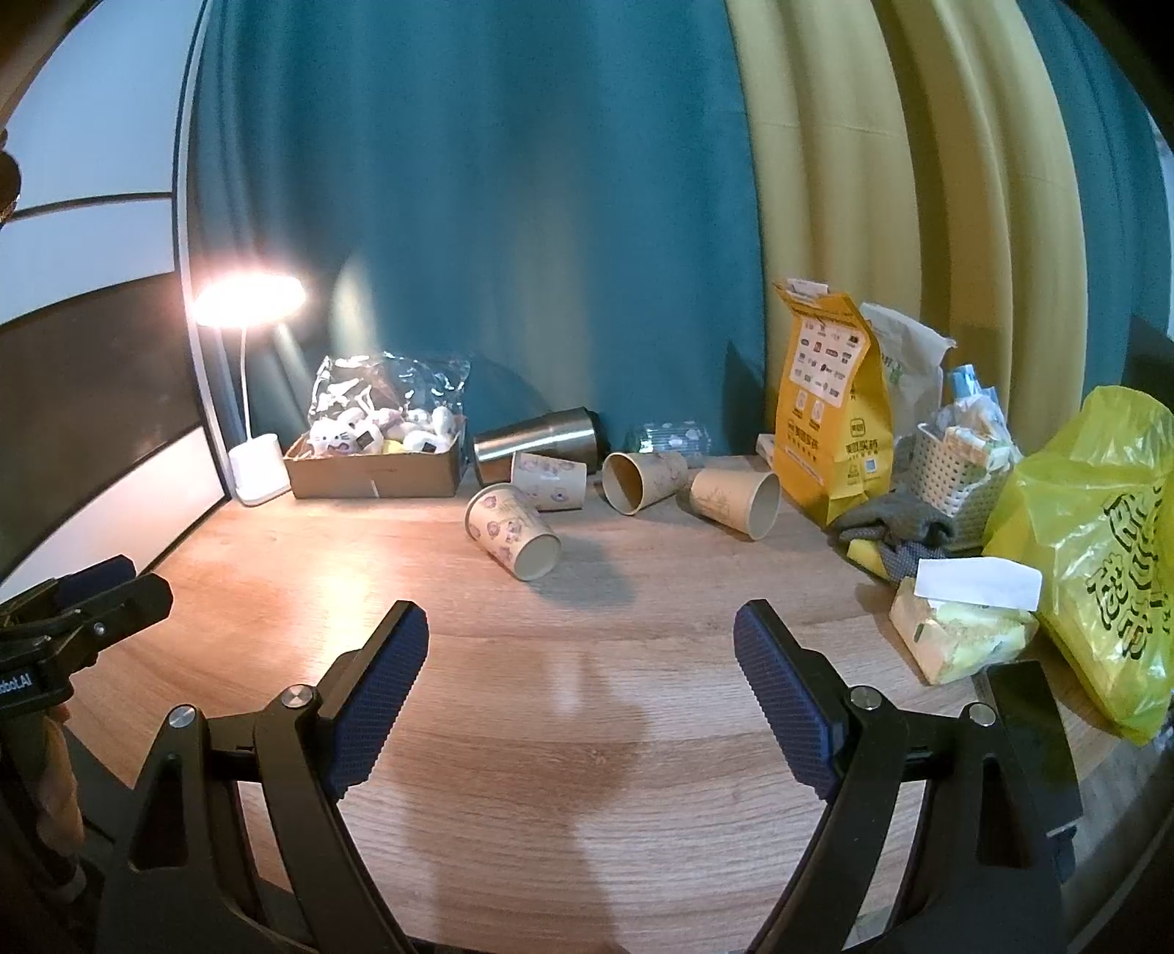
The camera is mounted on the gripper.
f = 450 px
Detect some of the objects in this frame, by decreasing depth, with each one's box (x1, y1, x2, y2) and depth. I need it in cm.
1. clear plastic bag: [304, 352, 470, 457]; 57.0 cm
2. stainless steel tumbler: [472, 407, 603, 486]; 56.2 cm
3. cardboard box: [285, 434, 464, 499]; 54.4 cm
4. paper cup: [602, 452, 688, 515]; 51.9 cm
5. paper cup: [511, 452, 588, 511]; 49.7 cm
6. white desk lamp: [194, 272, 306, 506]; 42.2 cm
7. paper cup: [690, 468, 781, 540]; 42.2 cm
8. yellow paper bag: [774, 279, 893, 525]; 41.5 cm
9. paper cup: [464, 484, 561, 581]; 40.9 cm
10. white plastic basket: [910, 425, 1010, 550]; 33.9 cm
11. gray cloth: [831, 491, 955, 583]; 33.1 cm

